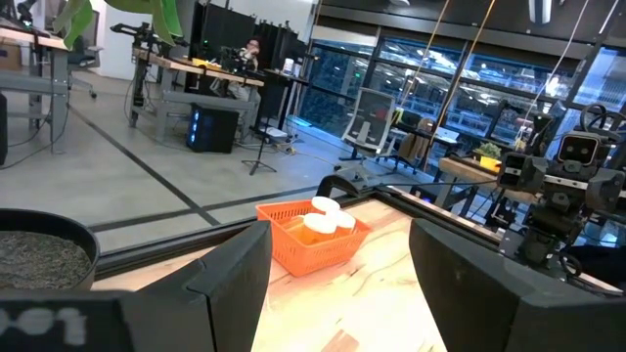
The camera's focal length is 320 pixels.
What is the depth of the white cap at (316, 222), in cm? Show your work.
Actual span ≈ 4.4 cm
Edges: (304, 219), (336, 227)
Apparent span = √((336 - 304)² + (227 - 219)²) = 33 px
Depth = focal length × actual span / apparent span = 320 × 4.4 / 33 = 42.7 cm
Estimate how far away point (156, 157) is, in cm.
279.9
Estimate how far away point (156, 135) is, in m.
3.187
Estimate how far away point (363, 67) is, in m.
4.608
